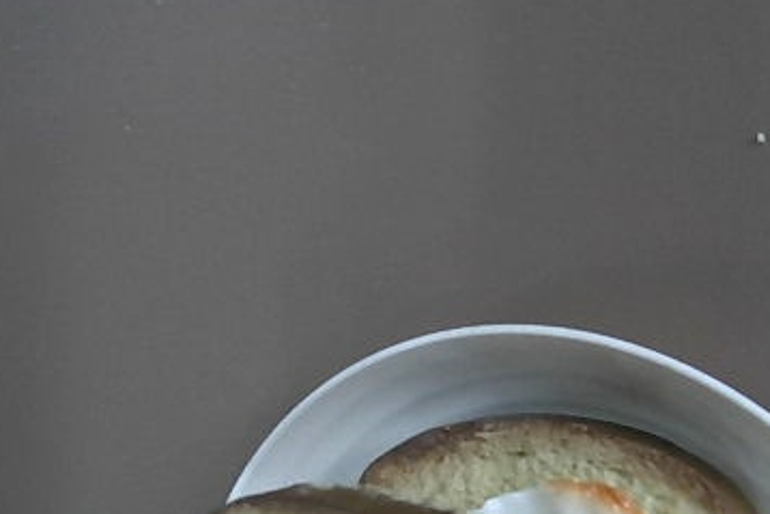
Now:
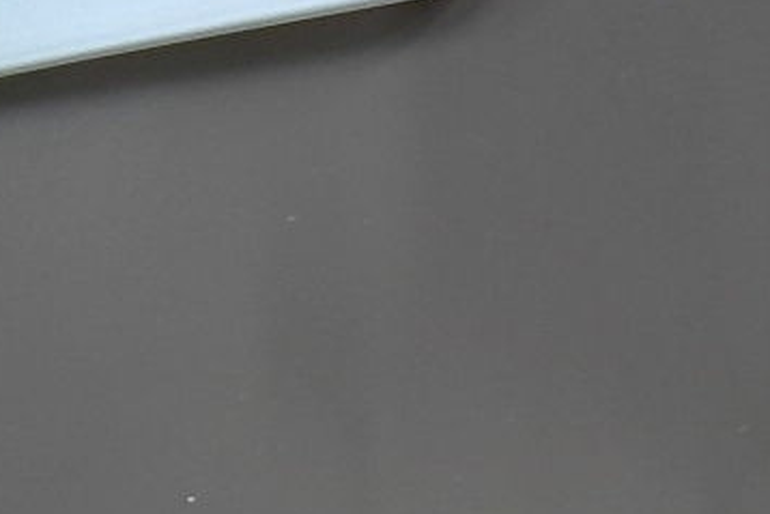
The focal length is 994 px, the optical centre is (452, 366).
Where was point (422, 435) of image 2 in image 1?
out of view
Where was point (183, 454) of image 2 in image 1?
[750, 66]
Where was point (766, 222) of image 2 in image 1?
out of view
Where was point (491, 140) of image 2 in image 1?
out of view
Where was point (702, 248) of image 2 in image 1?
out of view
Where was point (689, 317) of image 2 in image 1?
out of view
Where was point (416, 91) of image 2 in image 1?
out of view
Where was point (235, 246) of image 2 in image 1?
out of view
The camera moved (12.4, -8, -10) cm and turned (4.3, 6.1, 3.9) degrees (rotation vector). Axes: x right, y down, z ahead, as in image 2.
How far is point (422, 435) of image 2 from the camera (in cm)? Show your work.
Match in image 1: out of view, so can't triangulate
Estimated depth: about 28.6 cm
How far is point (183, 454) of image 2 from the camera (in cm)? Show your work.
Match in image 1: (750, 66)
Lens distortion: small
With the camera's turn undone = (750, 66) rotated by (-4.3, -6.1, -3.9) degrees = (616, 137)
Parallax in x = 616 - 183 = 433 px
Pixels from centre = 616 - 452 = 164 px
Depth = (focal length * move right - pixels from centre * move ahead) / parallax = (994 * 12.4 - 164 * (-10)) / 433 = (12325.6 - (-1640)) / 433 = 13965.6 / 433 = 32.3 cm
